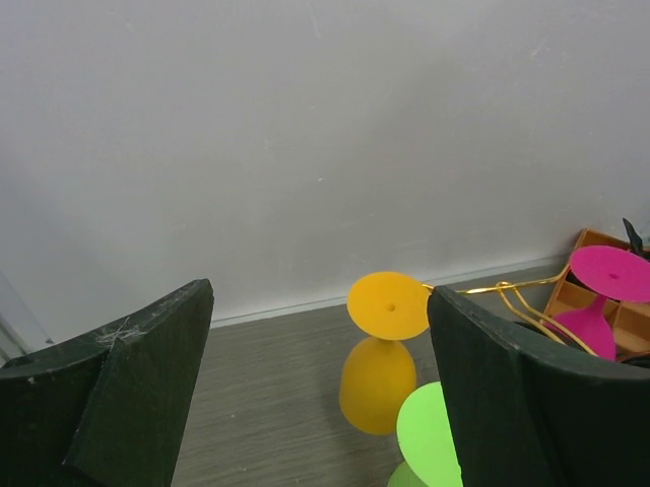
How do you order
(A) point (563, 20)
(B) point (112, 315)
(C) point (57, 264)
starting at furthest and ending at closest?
(B) point (112, 315), (C) point (57, 264), (A) point (563, 20)

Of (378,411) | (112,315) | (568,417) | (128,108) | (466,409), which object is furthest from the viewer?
(112,315)

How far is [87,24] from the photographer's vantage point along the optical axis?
0.376 m

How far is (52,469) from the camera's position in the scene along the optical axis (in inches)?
2.64

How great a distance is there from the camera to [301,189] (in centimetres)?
54.9

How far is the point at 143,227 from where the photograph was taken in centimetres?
52.9

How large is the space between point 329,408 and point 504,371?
1.612 feet

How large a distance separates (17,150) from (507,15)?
576mm

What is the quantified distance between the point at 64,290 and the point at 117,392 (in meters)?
0.584

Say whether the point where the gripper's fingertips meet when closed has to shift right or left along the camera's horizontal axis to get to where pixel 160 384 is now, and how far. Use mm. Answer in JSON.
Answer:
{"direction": "left", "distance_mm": 41}

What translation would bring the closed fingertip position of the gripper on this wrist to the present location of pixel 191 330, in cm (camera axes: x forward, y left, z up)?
(-2.2, 4.1, -1.0)

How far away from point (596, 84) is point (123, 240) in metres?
0.688

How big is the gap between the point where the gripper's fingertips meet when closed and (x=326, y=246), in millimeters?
476

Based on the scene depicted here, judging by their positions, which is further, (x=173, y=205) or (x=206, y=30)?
(x=173, y=205)

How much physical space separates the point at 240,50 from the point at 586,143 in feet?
1.759

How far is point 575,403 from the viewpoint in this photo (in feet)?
0.207

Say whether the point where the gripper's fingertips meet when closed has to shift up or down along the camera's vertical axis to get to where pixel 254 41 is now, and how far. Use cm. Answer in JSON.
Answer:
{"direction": "up", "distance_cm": 23.3}

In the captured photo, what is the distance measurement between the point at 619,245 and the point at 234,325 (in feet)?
2.275

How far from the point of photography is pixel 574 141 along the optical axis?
60.5 centimetres

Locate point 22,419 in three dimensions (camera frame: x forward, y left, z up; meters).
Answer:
(0.057, 0.044, -0.025)

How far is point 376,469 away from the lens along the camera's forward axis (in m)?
0.479

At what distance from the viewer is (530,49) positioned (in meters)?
0.493

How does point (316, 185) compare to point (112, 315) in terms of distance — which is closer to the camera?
point (316, 185)

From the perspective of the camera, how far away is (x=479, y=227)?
0.678 m

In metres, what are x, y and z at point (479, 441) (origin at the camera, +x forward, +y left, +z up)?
(0.101, -0.040, -0.050)

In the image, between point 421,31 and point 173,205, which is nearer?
point 421,31

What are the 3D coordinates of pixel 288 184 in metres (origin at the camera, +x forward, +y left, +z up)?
(0.538, 0.049, 0.083)
